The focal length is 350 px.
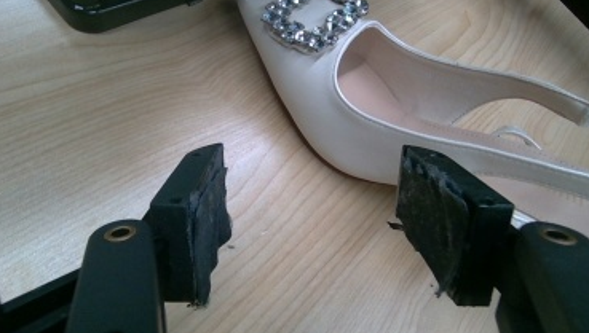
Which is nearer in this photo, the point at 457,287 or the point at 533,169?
the point at 457,287

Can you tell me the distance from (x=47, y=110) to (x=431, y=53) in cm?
26.8

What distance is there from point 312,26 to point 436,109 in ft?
0.287

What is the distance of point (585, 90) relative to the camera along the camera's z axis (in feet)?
1.213

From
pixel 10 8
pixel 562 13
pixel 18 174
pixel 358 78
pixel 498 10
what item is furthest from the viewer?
pixel 562 13

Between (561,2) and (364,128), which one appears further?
(561,2)

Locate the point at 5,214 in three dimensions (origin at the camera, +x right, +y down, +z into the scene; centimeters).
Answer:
(-11.0, 1.8, 12.4)

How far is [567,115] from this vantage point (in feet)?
0.520

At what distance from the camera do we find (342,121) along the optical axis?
0.170 m

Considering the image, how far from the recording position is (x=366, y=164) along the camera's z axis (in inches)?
6.94

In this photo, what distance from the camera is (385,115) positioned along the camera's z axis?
0.213 metres

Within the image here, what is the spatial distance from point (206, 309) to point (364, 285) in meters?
0.079

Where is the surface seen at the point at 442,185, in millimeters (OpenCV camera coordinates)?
(35, 5, 83)

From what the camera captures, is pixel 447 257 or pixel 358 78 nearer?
pixel 447 257

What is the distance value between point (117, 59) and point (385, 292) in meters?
0.179

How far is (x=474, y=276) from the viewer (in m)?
0.078

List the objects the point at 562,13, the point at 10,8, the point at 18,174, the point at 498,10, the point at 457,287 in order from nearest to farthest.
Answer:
the point at 457,287 < the point at 18,174 < the point at 10,8 < the point at 498,10 < the point at 562,13

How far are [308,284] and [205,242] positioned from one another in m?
0.093

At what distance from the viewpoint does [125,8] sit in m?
0.172

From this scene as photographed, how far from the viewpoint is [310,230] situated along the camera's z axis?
0.572 feet

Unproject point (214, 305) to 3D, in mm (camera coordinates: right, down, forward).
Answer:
(-33, 58, 142)

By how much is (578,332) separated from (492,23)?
0.375 metres

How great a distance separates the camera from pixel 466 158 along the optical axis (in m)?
0.148
